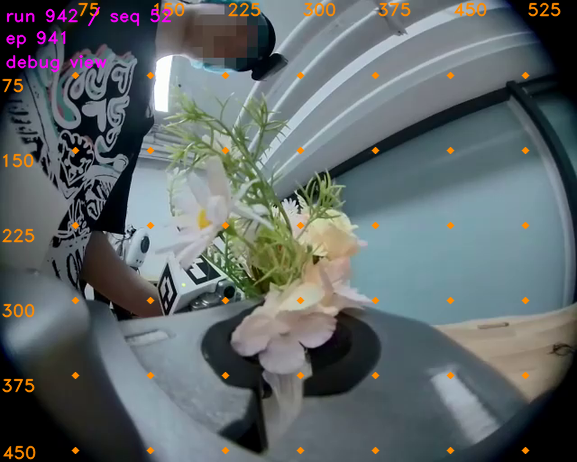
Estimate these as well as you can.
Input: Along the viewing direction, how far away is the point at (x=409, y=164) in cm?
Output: ~68.2 centimeters
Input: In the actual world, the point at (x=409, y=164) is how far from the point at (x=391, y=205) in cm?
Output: ~30.8 centimeters
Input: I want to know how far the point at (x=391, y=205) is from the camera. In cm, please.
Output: ~79.1 centimeters
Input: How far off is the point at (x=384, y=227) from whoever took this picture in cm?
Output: ~82.5 centimeters
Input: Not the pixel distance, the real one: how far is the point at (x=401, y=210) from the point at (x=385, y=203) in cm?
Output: ~12.1 centimeters
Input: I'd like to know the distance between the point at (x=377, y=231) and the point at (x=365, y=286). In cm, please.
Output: ~41.1 centimeters
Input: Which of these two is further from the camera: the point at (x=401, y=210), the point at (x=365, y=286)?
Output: The point at (x=365, y=286)
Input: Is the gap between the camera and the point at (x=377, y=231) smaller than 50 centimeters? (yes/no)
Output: No
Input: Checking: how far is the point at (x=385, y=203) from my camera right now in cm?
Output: ~82.9 centimeters
